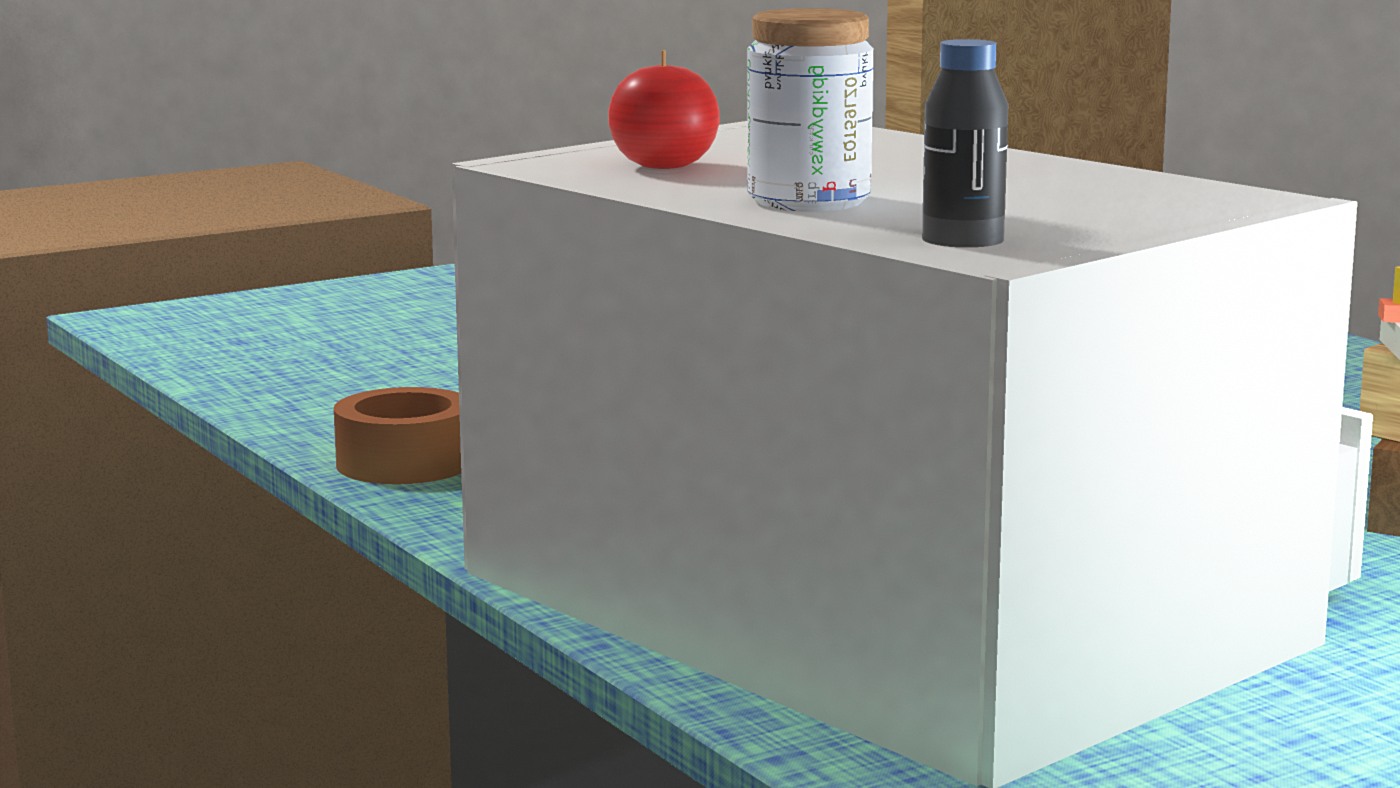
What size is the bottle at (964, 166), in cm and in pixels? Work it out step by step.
Actual size ≈ 11.2 cm
Edges: (963, 247), (968, 39)
Size in pixels = sqrt((968 - 963)^2 + (247 - 39)^2) = 208 px
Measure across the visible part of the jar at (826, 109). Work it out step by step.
Actual size ≈ 7.2 cm
Edges: (748, 108), (871, 110)
Size in pixels = sqrt((871 - 748)^2 + (110 - 108)^2) = 123 px
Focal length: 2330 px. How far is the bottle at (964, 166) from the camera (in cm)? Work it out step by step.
Distance from the camera = focal length * actual size / size in pixels = 2330 * 11.2 / 208 = 125.5 cm
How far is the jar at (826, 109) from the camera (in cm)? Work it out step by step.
Distance from the camera = focal length * actual size / size in pixels = 2330 * 7.2 / 123 = 136.4 cm
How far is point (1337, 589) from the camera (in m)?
1.56
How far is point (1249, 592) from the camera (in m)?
1.39
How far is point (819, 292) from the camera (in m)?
1.28
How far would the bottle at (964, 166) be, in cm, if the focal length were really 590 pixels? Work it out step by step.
Distance from the camera = focal length * actual size / size in pixels = 590 * 11.2 / 208 = 31.8 cm
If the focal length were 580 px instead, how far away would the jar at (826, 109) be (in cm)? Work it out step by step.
Distance from the camera = focal length * actual size / size in pixels = 580 * 7.2 / 123 = 34.0 cm
